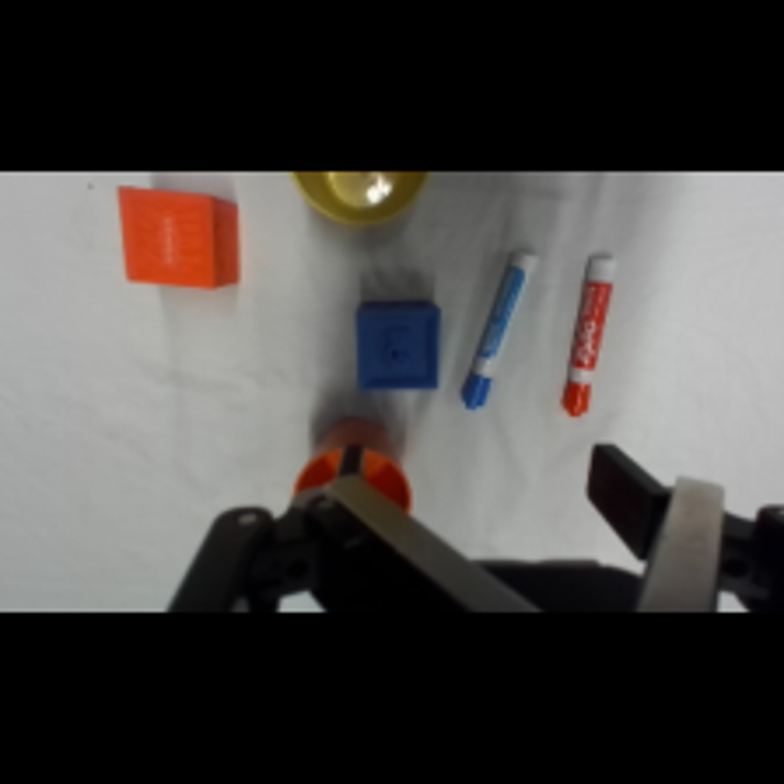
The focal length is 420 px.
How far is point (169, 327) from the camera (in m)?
0.33
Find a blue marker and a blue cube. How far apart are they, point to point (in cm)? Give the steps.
Blue marker: at (519, 267), depth: about 31.8 cm
Blue cube: at (397, 341), depth: about 29.5 cm
Offset across the image: about 10.9 cm
Depth offset = 31.8 - 29.5 = 2.3 cm
Straight-line distance = sqrt(offset across the image^2 + depth offset^2) = sqrt(10.9^2 + 2.3^2) = 11.1 cm
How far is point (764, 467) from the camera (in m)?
0.39
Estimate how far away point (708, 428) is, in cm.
37.9
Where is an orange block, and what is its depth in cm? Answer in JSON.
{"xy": [169, 239], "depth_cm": 26.8}
